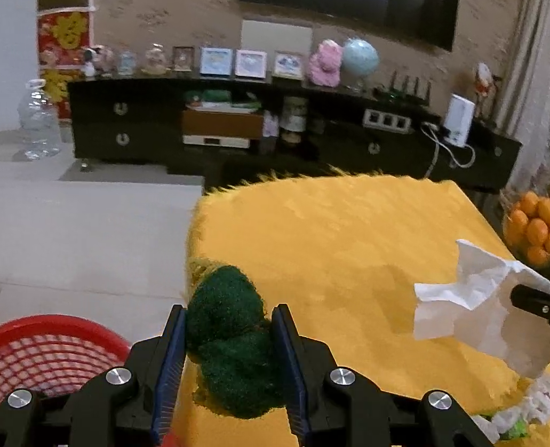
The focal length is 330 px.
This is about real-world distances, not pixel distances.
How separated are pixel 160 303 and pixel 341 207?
1.804 ft

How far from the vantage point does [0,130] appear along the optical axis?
1.505 m

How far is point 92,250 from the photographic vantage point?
94.4 centimetres

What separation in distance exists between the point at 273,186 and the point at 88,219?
82.9 cm

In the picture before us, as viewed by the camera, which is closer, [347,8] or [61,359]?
[61,359]

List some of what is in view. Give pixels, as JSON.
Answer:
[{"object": "red plastic mesh basket", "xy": [24, 360]}]

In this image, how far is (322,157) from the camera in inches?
55.80

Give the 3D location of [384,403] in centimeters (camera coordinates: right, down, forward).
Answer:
(2.7, 4.2, 6.7)

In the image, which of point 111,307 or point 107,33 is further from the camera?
point 107,33

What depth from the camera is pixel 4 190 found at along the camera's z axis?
3.727 ft

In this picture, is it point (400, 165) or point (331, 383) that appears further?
point (400, 165)

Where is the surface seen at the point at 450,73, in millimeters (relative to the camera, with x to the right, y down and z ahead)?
(1143, -941, 1724)

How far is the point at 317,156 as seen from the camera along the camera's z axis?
56.17 inches

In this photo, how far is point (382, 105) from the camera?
1.352 m

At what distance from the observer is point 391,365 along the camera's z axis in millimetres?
320

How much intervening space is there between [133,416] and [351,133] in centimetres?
143.1

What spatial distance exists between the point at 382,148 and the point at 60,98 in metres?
1.719

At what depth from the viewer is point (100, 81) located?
1122 millimetres
